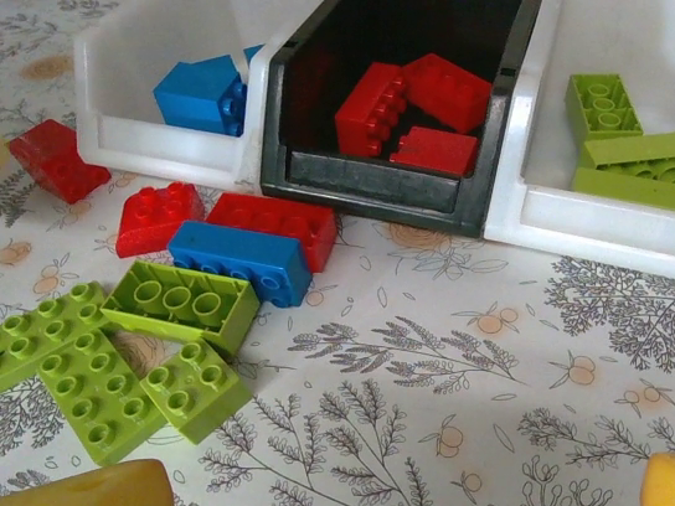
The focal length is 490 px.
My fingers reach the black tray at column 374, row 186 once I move 1.3cm to the left, 1.9cm up and 17.6cm forward.
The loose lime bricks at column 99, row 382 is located 18.4cm from the end effector's fingertips.
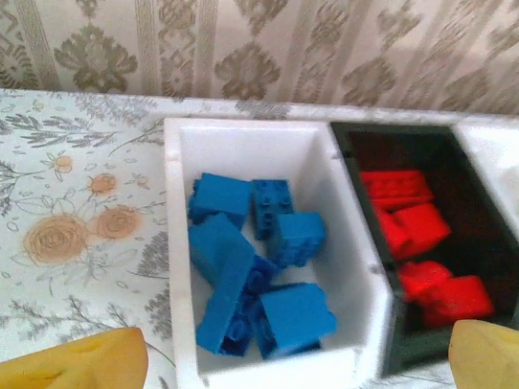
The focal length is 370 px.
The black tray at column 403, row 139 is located 25.4cm from the end effector's fingertips.
